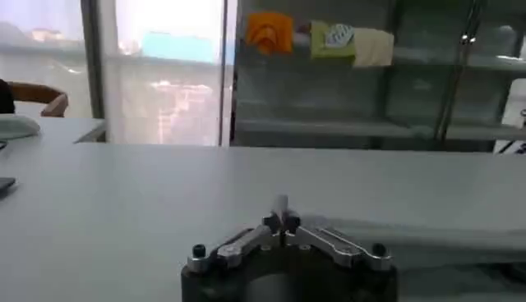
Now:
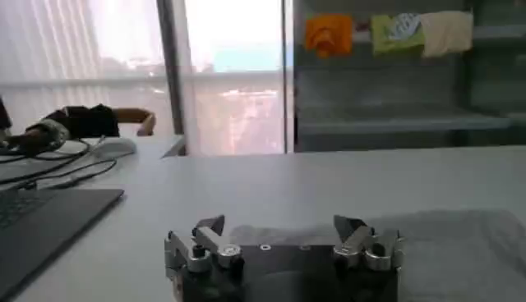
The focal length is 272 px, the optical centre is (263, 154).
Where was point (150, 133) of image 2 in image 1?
[60, 115]
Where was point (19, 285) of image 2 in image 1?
out of view
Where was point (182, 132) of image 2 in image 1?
[102, 116]
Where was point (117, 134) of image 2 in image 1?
[12, 112]
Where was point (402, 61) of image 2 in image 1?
[334, 69]
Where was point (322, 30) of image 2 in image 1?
[265, 27]
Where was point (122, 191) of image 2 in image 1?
[13, 180]
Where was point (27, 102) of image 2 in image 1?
out of view
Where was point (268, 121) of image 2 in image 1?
[202, 115]
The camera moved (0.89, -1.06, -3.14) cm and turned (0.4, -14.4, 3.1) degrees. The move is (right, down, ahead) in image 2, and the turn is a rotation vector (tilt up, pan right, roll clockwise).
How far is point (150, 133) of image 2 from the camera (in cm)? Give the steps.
Same point in image 1: (60, 115)
Lens distortion: small
With the camera's turn undone = (60, 115) rotated by (-0.4, 14.4, -3.1) degrees = (150, 130)
Shift in y = 130 − 133 = -3 px, too small to triangulate
Depth ≈ 140.9 cm
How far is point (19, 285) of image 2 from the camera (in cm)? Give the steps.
Same point in image 1: out of view, so can't triangulate
Depth ≈ 25.5 cm
